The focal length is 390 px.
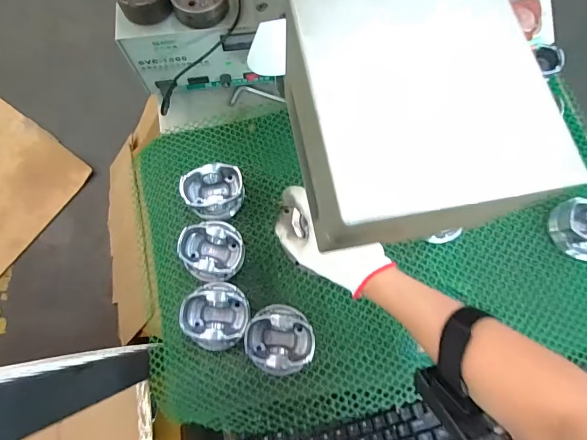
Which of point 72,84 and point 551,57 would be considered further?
point 72,84

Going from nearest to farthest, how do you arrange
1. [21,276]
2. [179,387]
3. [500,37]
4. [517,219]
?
[500,37], [179,387], [517,219], [21,276]

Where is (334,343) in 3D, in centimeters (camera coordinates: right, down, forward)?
(5.0, 15.6, 51.8)

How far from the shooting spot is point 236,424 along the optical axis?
51.1cm

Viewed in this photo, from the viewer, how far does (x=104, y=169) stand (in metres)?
1.354

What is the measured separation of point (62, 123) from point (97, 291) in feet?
2.171

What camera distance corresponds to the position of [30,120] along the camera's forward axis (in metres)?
1.410

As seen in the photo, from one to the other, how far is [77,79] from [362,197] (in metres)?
1.582

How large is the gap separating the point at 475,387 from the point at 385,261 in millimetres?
153

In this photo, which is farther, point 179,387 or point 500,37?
point 179,387

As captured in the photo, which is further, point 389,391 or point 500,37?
point 389,391

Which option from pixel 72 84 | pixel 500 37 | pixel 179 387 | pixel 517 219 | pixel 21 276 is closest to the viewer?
pixel 500 37

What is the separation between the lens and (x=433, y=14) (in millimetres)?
171

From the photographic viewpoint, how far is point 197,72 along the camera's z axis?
1.858 ft

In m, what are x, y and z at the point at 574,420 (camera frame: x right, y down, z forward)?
(0.178, 0.126, 0.275)

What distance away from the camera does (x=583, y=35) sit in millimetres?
1599

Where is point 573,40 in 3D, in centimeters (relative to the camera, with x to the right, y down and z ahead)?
(113.4, -74.0, 160.7)

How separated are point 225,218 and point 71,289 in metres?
1.003

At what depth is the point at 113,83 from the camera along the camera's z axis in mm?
1434

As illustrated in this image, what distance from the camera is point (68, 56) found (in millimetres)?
1312

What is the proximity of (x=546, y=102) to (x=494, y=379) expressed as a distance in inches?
9.47

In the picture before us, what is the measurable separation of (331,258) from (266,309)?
11.4 centimetres

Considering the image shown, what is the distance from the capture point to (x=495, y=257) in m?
0.561
